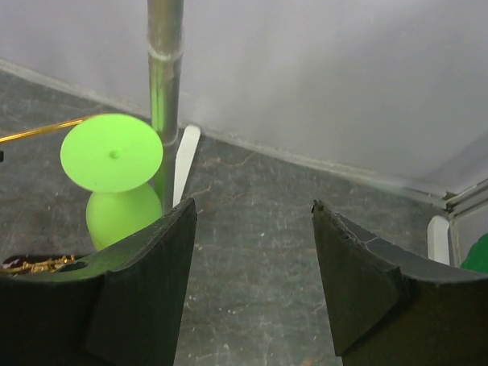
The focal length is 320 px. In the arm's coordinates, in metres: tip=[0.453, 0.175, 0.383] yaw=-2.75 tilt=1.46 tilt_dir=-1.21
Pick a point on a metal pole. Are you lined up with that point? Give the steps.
Metal pole: at (165, 60)
Where the gripper would land, going straight down: (200, 318)
Error right in the picture ≈ -0.056 m
Error up in the picture ≈ 0.102 m
Picture right, in the arm's axes = (cos(yaw), sin(yaw)) = (cos(-2.75), sin(-2.75)) = (-0.924, -0.382)
Picture up, in the arm's axes = (-sin(yaw), cos(yaw)) = (0.382, -0.924)
Move = error right * picture right + error up * picture up = -0.056 * (-0.924, -0.382) + 0.102 * (0.382, -0.924) = (0.091, -0.073) m
Target = tip + move = (0.453, 0.175) + (0.091, -0.073) = (0.544, 0.102) m
Distance to move = sqrt(0.091^2 + (-0.073)^2) = 0.117 m
Lined up (within 0.02 m)? 0.117 >= 0.02, so no
